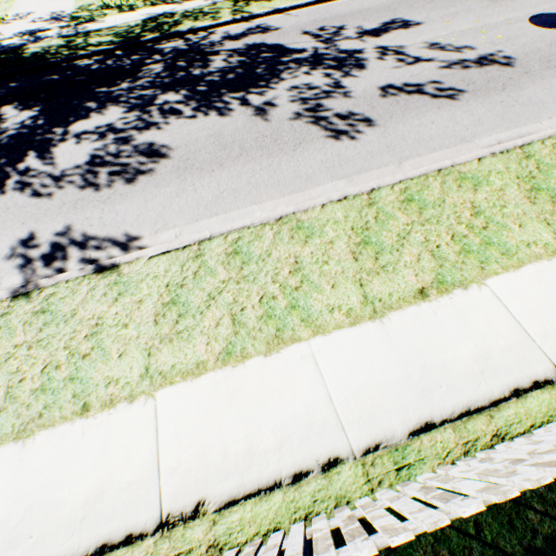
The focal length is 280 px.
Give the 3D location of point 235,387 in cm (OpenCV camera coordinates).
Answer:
(-45, 117, 296)

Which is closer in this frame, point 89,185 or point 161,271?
point 161,271

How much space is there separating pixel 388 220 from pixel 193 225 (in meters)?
2.98

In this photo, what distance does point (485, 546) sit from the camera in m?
2.23

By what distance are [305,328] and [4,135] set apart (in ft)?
27.9

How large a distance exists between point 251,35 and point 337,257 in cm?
870

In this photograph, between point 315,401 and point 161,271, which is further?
point 161,271

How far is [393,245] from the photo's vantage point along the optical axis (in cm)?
374

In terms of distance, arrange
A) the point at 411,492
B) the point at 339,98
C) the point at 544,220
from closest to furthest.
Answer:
the point at 411,492
the point at 544,220
the point at 339,98

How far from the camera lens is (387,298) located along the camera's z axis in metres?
3.34

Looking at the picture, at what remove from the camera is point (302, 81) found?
660cm

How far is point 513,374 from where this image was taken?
9.12ft

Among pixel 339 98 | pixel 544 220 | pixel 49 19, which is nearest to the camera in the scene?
pixel 544 220

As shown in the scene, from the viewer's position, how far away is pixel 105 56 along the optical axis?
8664mm

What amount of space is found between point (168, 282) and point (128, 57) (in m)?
8.76

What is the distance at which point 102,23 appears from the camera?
10164 mm

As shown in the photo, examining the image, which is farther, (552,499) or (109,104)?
(109,104)

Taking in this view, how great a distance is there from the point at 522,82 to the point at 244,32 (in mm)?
7631

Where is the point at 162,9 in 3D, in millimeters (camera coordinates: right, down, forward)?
(-4328, -10035, 10375)

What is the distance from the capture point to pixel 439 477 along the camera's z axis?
7.05 feet

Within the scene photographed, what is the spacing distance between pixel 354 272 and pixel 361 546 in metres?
2.66

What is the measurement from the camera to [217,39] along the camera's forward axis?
8539mm

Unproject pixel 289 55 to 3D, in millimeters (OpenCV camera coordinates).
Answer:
(313, -5952, 7426)
